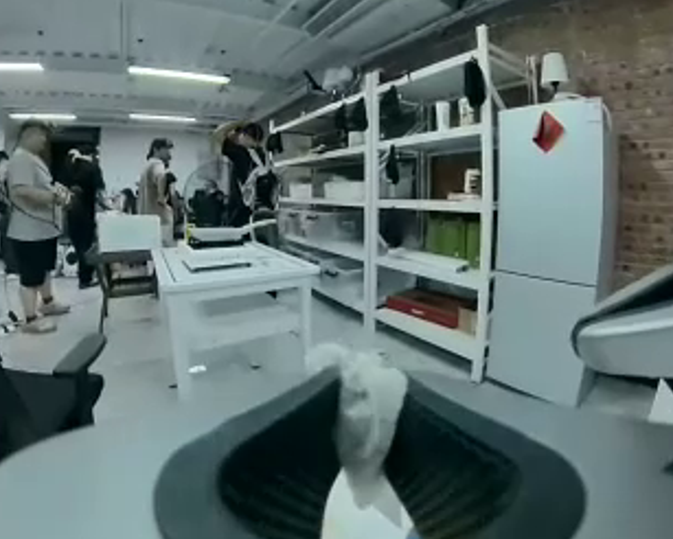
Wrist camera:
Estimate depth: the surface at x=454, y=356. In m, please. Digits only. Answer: 2.15
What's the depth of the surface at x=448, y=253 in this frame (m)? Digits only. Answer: 2.16
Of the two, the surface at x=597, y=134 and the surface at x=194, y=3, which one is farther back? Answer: surface at x=194, y=3
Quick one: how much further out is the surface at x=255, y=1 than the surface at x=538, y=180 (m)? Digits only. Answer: 0.99
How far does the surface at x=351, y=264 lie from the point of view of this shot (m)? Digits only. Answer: 2.84
